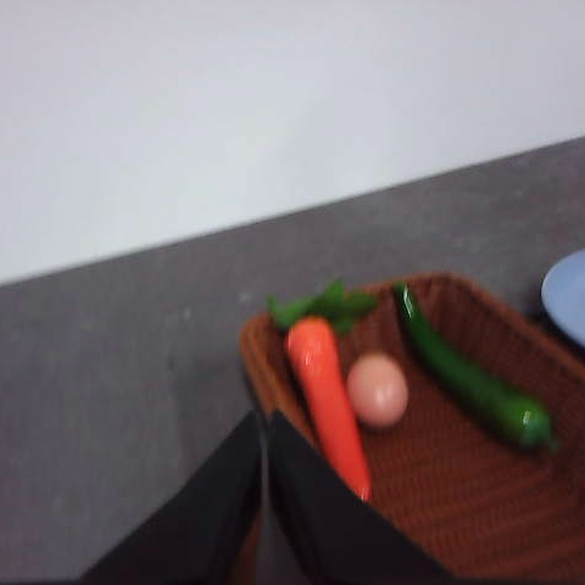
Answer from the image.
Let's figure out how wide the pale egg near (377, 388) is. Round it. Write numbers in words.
Four centimetres
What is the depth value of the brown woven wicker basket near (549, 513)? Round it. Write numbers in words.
Thirty-two centimetres
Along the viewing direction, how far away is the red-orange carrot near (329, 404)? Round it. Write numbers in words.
Thirty-seven centimetres
